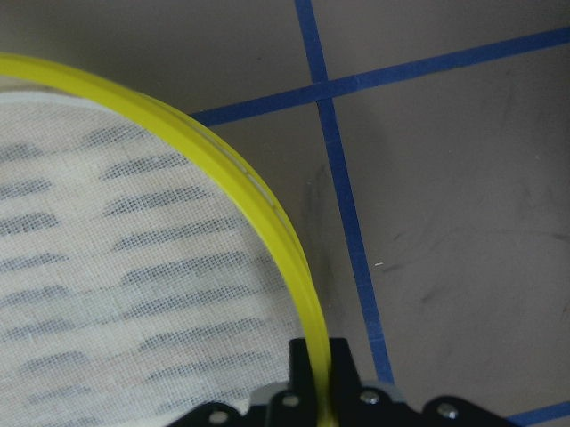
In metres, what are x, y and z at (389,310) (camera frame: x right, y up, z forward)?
(0.064, -0.064, 0.264)

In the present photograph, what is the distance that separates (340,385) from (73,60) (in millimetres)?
241

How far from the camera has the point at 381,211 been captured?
0.853 feet

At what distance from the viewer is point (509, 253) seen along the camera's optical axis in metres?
0.264

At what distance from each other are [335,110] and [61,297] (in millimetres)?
180

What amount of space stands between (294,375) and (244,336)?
0.061 metres

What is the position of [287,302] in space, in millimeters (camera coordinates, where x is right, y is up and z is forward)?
(-1, -40, 178)

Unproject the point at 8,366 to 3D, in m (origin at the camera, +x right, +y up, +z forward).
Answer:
(-0.131, -0.072, 0.190)

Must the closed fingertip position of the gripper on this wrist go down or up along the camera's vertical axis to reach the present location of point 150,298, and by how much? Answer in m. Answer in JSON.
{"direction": "up", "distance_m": 0.020}

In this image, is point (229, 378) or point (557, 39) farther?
point (557, 39)

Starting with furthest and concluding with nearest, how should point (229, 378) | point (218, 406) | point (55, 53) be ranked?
1. point (55, 53)
2. point (229, 378)
3. point (218, 406)

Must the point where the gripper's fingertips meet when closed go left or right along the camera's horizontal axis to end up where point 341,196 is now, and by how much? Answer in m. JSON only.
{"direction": "right", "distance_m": 0.021}

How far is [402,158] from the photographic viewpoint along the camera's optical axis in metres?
0.258

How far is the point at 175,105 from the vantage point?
253 mm

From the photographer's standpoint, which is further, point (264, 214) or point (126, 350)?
point (126, 350)

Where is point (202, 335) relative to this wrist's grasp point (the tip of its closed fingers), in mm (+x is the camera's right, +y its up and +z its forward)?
(-51, 2, 30)

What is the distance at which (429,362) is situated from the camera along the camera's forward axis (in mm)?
267

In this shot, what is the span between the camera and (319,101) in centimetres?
25.5

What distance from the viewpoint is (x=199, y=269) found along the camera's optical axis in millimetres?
183

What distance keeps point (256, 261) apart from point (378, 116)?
0.434 ft

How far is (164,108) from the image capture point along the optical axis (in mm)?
119

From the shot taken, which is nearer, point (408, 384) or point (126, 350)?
point (126, 350)

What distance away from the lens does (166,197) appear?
0.577ft

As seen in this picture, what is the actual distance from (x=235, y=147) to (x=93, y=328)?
0.128m

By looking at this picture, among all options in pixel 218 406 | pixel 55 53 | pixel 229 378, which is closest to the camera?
pixel 218 406

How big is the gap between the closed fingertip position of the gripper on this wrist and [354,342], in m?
0.112

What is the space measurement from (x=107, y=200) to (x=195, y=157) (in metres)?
0.079
